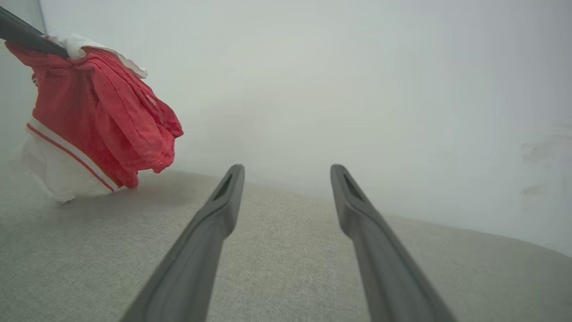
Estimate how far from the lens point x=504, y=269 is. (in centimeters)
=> Estimated at 26.2 centimeters.
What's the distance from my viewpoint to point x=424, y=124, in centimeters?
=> Roughly 46.5 centimeters from the viewpoint.
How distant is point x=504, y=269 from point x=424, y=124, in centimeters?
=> I get 29.8 centimeters.
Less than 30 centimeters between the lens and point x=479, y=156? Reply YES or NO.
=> NO
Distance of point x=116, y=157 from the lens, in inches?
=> Roughly 11.8 inches.
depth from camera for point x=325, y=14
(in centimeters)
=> Approximately 44.9 centimeters.
